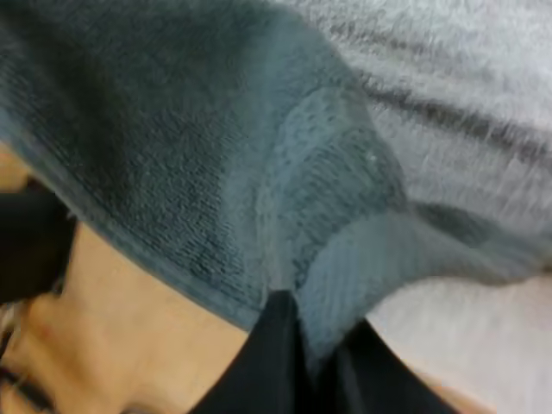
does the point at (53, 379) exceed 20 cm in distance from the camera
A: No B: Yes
B
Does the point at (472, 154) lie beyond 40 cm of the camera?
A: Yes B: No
B
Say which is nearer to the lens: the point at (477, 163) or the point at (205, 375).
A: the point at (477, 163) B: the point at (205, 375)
A
